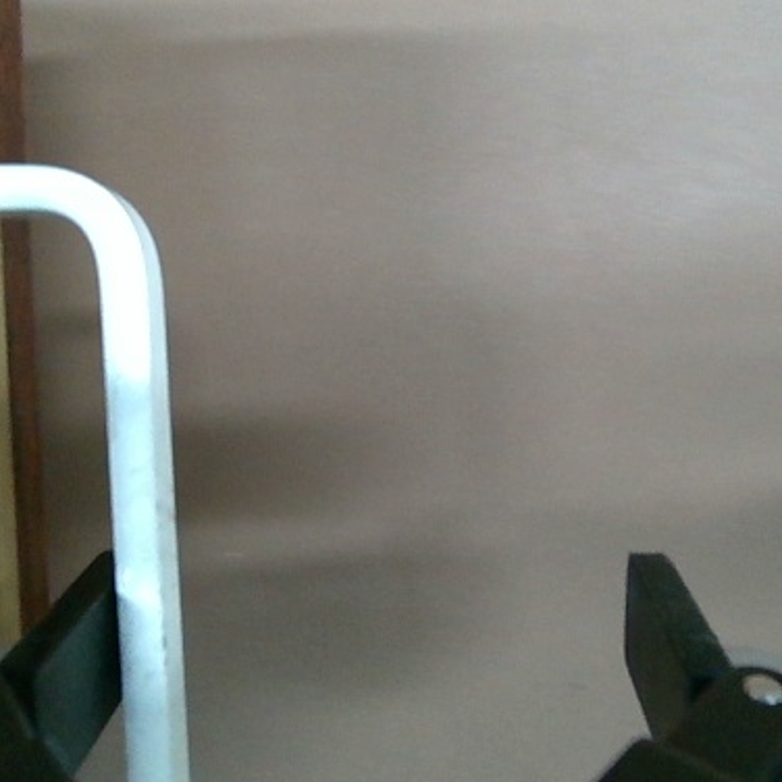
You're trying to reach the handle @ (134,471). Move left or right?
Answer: left
